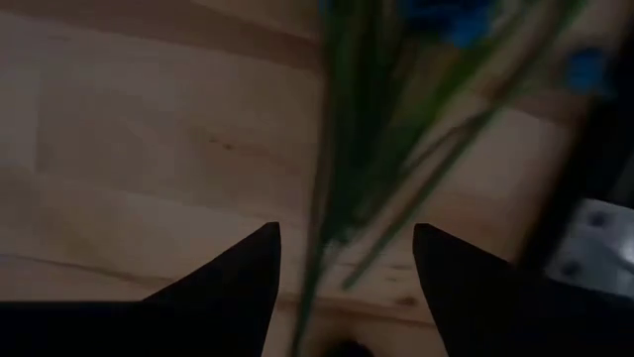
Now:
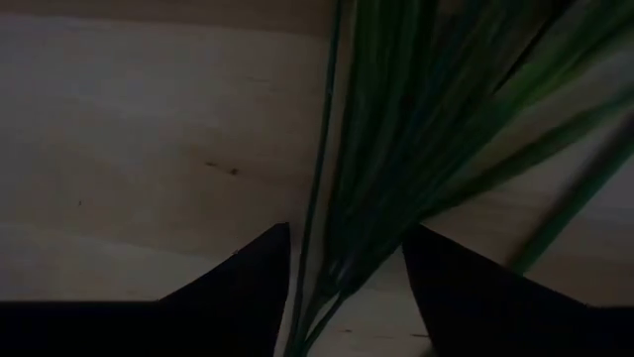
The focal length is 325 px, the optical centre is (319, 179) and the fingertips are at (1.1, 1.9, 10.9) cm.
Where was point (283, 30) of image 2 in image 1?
[272, 59]
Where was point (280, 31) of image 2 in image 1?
[270, 59]
